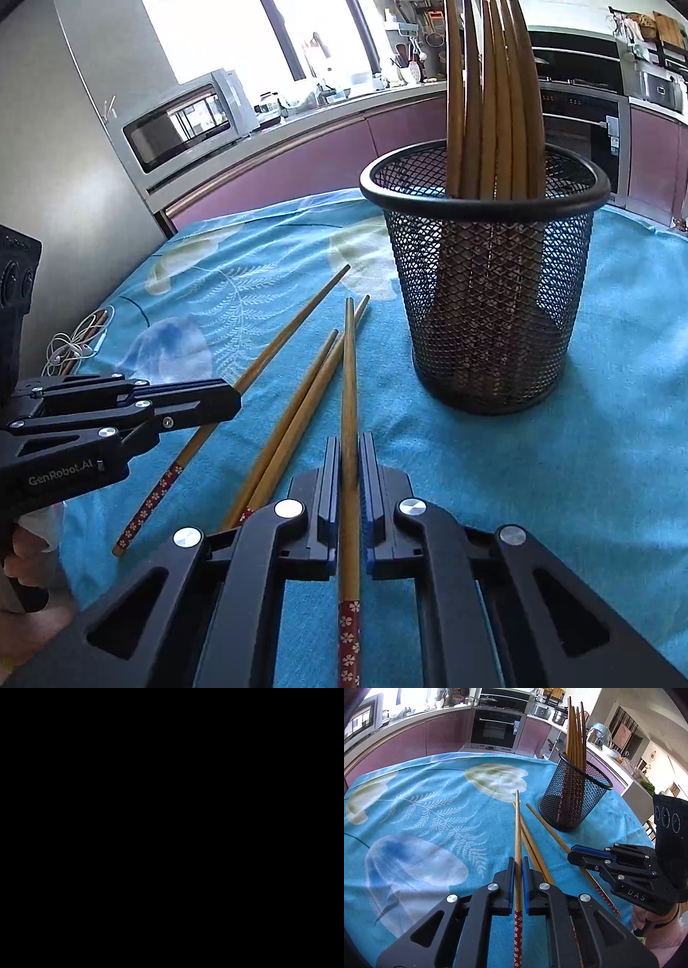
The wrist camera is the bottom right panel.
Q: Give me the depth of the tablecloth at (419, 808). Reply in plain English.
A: 153 mm from the camera.
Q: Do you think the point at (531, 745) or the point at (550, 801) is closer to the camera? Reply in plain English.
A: Should be the point at (550, 801).
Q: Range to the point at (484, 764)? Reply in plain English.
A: About 259 mm.
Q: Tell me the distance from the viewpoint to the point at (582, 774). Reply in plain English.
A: The camera is 129 mm from the point at (582, 774).
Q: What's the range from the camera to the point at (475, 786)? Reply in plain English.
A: Roughly 210 mm.
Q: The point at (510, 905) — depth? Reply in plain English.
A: The camera is 69 mm from the point at (510, 905).
